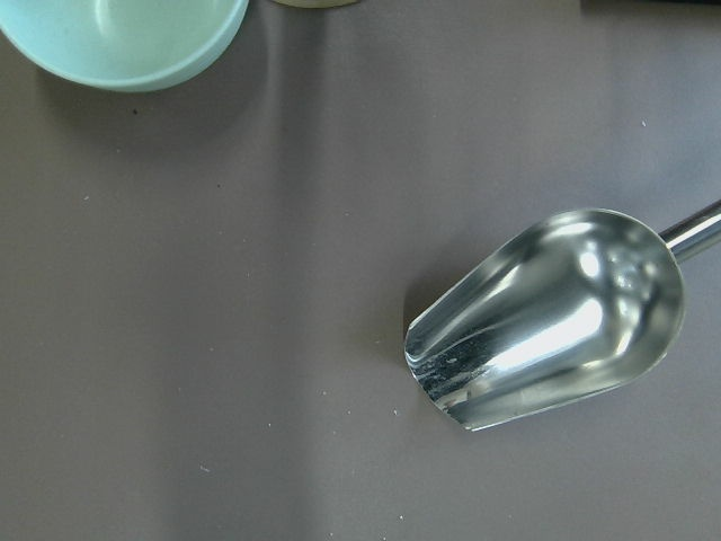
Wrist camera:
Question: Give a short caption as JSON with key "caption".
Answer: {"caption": "A shiny metal scoop on a grey surface, with part of a pale teal bowl at the top left"}

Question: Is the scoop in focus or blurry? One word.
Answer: Focused

Question: please estimate depth for the metal scoop at [552, 317]
Give it in inches. Digits only.
Answer: 11.2

Question: Can you tell me whether point [100, 87] or point [703, 369] is closer to the camera?
Answer: point [100, 87]

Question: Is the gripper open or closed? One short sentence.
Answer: I can't tell, as no gripper fingers are clearly visible.

Question: distance from the metal scoop at [552, 317] to point [510, 81]? Give it in inches. Digits only.
Answer: 5.5

